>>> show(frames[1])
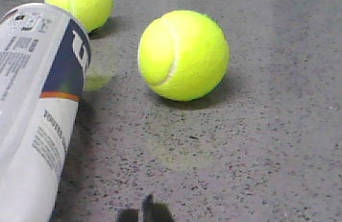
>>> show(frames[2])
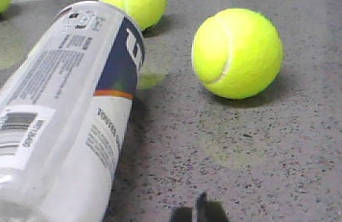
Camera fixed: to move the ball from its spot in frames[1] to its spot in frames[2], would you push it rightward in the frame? yes
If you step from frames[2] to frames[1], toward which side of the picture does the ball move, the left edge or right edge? left edge
